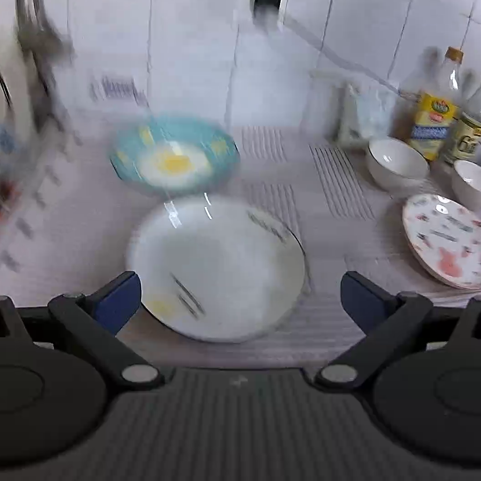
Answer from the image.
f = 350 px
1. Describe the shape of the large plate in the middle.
Round
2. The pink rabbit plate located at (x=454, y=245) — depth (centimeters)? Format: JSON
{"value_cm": 47.5}
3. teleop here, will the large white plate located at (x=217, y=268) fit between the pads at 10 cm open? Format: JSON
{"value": false}
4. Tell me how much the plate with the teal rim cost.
I can't tell its price from the photo.
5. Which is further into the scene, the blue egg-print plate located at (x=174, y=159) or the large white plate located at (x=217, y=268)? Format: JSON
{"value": "blue egg-print plate"}
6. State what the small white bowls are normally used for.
Holding food
